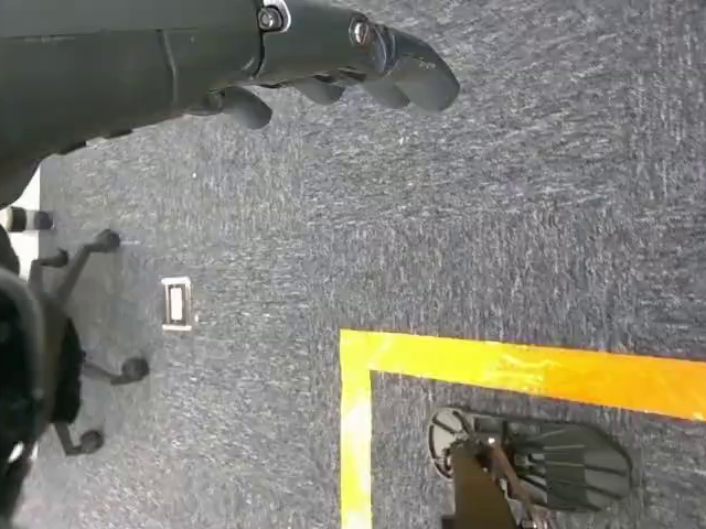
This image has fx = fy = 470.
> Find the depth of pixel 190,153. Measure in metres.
About 1.005 m
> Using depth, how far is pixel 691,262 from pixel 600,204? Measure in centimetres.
About 10.7 cm
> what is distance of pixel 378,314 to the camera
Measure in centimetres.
About 72.2 cm
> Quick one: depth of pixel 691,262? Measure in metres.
About 0.489 m
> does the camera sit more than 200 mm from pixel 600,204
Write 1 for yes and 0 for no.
1
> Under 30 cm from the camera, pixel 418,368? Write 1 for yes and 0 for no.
0
